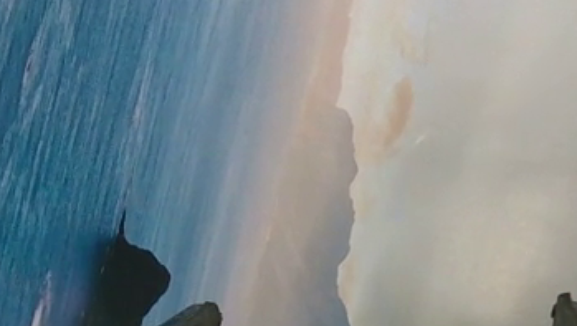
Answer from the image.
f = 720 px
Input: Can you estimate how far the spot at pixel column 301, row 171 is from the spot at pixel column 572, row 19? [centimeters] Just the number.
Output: 7.8
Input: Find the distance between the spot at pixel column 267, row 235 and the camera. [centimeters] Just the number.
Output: 19.7
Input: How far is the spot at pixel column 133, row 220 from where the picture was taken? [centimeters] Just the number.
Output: 23.0
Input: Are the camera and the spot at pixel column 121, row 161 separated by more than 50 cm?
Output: Nope.
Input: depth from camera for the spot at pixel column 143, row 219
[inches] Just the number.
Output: 9.0
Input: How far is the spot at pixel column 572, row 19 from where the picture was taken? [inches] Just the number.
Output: 6.1
